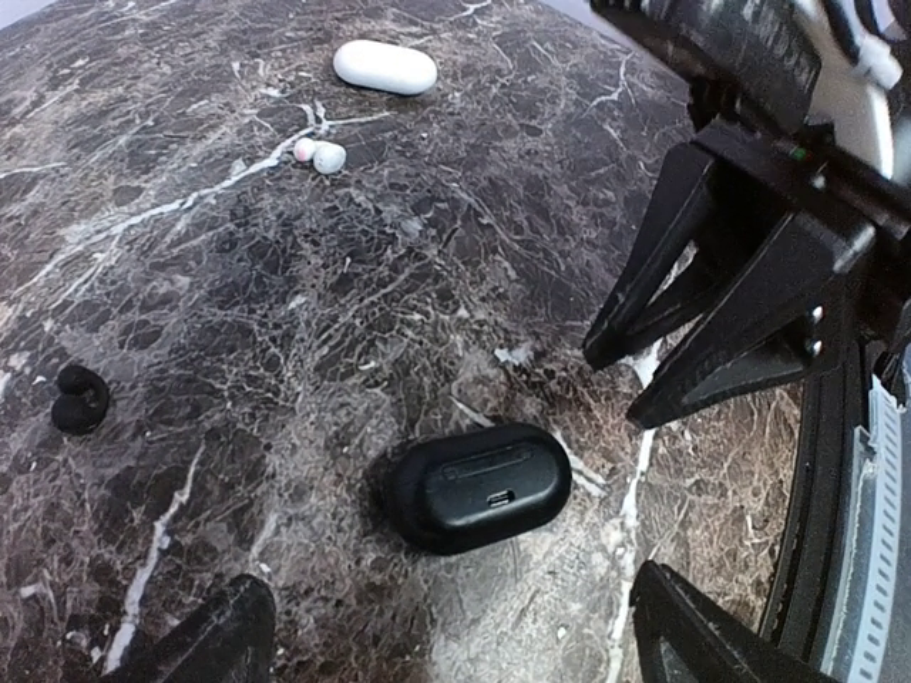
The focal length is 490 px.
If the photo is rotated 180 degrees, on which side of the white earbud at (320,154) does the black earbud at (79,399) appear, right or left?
right
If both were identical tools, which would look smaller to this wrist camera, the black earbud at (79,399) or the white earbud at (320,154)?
the white earbud
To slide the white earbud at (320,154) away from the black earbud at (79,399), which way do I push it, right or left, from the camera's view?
right
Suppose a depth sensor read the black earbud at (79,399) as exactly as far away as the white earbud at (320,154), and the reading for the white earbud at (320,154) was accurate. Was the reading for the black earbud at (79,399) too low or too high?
too high
